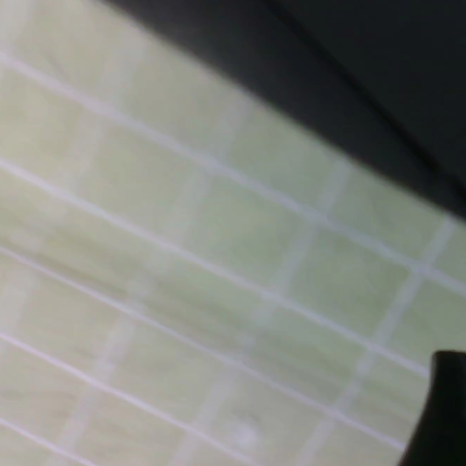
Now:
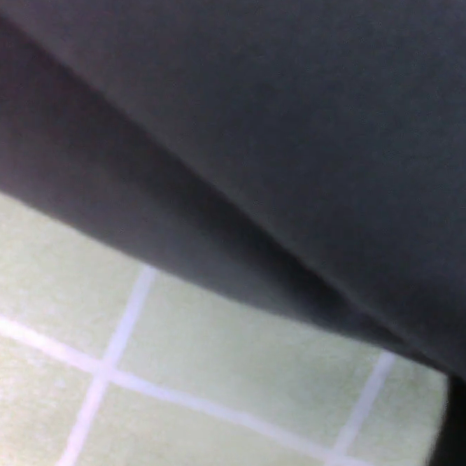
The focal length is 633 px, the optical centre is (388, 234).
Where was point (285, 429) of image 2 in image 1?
[388, 236]
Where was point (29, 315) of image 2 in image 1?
[265, 168]
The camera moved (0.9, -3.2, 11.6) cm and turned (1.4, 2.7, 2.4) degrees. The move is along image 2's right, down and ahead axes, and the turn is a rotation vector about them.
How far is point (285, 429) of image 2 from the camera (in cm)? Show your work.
Match in image 1: (388, 236)
Lens distortion: small
With the camera's turn undone = (388, 236) rotated by (-1.4, -2.7, -2.4) degrees = (359, 252)
Parallax in y = 252 - 429 = -177 px
Pixels from centre = 252 - 234 = 18 px
Depth = (focal length * move down - pixels from centre * move ahead) / parallax = (633 * (-3.2) - 18 * 11.6) / (-177) = (-2025.6 - 208.8) / (-177) = -2234.4 / (-177) = 12.6 cm
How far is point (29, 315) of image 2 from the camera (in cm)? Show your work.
Match in image 1: (265, 168)
Lens distortion: small
With the camera's turn undone = (265, 168) rotated by (-1.4, -2.7, -2.4) degrees = (232, 189)
Parallax in x = 232 - 29 = 203 px
Pixels from centre = 232 - 388 = -156 px
Depth = (focal length * move right - pixels from centre * move ahead) / parallax = (633 * 0.9 - (-156) * 11.6) / 203 = (569.7 - (-1809.6)) / 203 = 2379.3 / 203 = 11.7 cm
